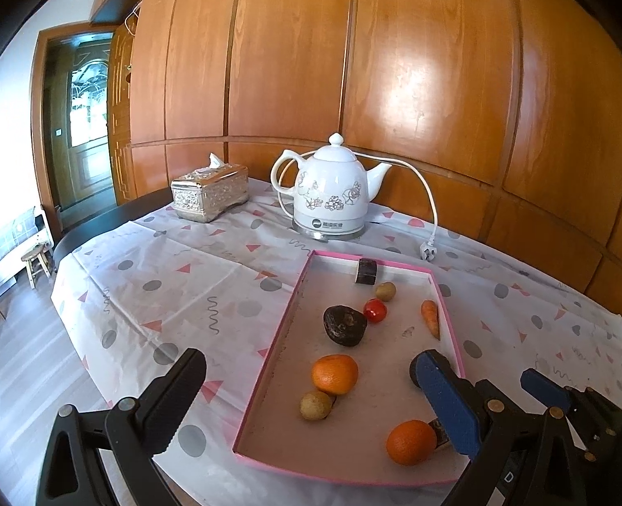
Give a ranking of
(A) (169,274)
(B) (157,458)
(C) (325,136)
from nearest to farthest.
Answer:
(B) (157,458)
(A) (169,274)
(C) (325,136)

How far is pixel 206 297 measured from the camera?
30.6cm

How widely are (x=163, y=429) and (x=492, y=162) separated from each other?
61.0 centimetres

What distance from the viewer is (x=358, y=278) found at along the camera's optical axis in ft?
1.100

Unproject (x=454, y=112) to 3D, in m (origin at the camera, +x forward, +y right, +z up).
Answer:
(0.404, 0.295, 0.300)

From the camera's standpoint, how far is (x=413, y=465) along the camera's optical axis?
0.123 m

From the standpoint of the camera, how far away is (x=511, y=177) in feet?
1.292

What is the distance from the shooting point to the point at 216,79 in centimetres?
61.4

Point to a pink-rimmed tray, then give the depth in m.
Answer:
(274, 350), 0.217 m

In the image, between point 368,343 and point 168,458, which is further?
point 368,343

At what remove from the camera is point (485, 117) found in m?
0.373

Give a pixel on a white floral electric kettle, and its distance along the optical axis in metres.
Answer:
[331, 194], 0.426 metres

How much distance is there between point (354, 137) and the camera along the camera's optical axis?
0.536m

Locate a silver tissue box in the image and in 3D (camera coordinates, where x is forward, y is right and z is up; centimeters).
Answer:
[210, 192], at (49.9, -21.4, 13.2)

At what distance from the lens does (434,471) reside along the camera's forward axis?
4.94 inches

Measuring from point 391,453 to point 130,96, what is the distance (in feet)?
4.903

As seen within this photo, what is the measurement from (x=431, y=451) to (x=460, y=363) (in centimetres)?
10.2

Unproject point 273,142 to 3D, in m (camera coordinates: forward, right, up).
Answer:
(0.640, -0.102, 0.306)

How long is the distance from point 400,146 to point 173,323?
533 millimetres

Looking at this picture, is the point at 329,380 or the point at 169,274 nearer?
the point at 329,380
